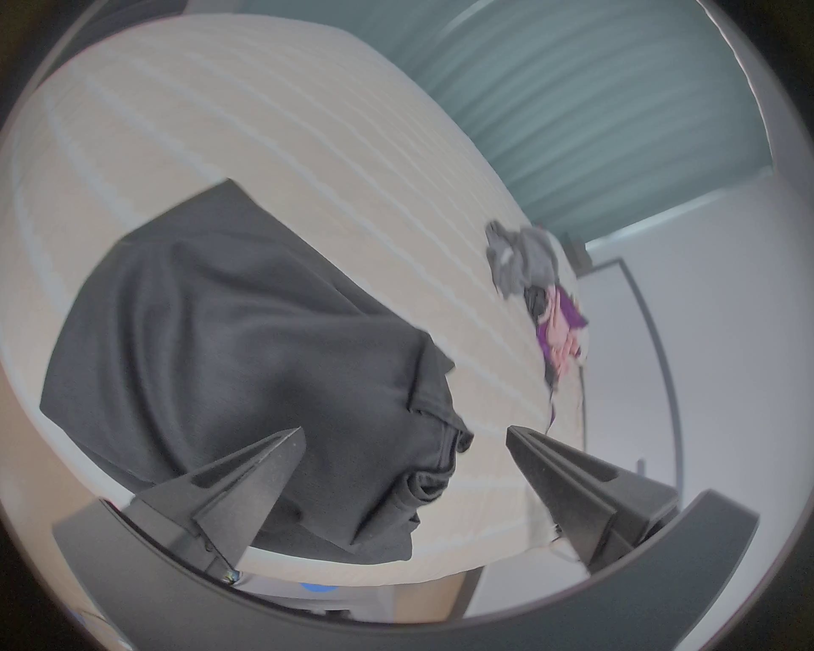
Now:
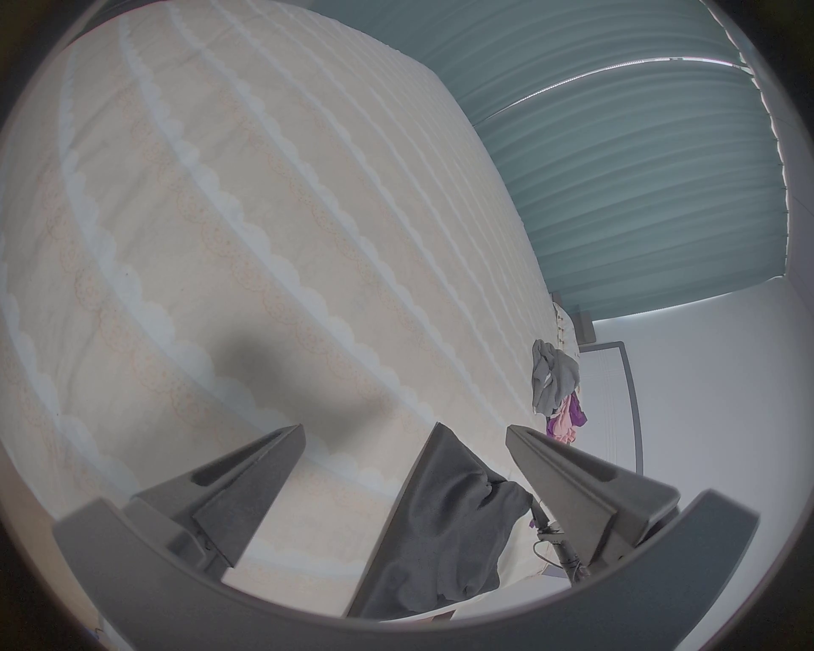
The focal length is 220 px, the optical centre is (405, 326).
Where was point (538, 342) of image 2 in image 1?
[493, 223]
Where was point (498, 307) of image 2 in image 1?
[391, 151]
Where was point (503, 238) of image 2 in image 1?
[420, 124]
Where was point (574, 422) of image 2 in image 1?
[572, 325]
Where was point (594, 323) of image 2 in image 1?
[587, 247]
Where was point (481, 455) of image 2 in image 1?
[340, 269]
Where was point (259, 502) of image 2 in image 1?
on the gripper
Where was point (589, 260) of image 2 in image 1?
[564, 177]
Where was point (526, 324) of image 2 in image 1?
[467, 199]
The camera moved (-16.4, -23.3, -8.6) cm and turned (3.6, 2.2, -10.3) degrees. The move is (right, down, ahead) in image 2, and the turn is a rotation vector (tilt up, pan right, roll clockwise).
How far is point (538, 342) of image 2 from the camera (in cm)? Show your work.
In image 1: (493, 223)
Lens distortion: too large to triangulate
Depth by eye ≈ 60.4 cm
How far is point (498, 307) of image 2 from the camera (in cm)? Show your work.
In image 1: (391, 151)
Lens distortion: too large to triangulate
Depth by eye ≈ 40.9 cm
